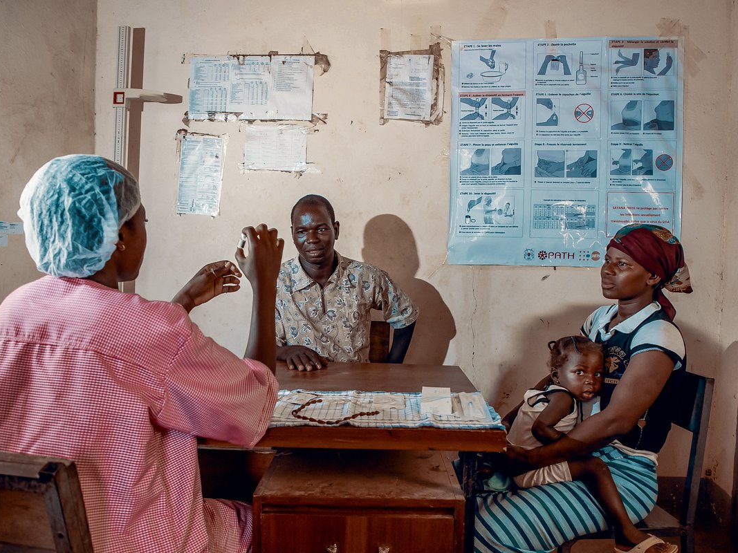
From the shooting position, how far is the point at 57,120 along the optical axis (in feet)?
10.3

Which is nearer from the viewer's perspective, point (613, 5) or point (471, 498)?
point (471, 498)

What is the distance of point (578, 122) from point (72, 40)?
3.03 metres

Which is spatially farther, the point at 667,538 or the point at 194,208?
the point at 194,208

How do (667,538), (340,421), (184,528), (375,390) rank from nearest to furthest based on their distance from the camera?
1. (184,528)
2. (340,421)
3. (375,390)
4. (667,538)

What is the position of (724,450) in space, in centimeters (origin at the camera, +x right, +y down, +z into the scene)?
(200, 98, 307)

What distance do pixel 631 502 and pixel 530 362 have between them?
1.55 m

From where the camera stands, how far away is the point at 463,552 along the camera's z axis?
1499mm

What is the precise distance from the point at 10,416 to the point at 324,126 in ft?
8.33

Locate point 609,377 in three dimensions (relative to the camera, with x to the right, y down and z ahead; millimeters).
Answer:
(884, 370, 1998)

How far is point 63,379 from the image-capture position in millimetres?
1100

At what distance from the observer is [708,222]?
313cm

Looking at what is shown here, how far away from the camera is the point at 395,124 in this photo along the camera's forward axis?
3.28 meters

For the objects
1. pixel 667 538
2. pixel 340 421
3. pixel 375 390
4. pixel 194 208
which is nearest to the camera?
pixel 340 421

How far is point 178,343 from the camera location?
117cm

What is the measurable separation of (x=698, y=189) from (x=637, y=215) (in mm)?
369

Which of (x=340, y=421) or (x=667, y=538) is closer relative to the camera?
(x=340, y=421)

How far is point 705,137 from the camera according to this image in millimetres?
3110

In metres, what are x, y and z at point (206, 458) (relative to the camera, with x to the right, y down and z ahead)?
(-0.62, 0.69, 2.06)

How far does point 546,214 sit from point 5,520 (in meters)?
2.93

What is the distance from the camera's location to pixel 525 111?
3194 millimetres

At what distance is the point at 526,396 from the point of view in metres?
2.11

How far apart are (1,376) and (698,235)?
3.37 meters
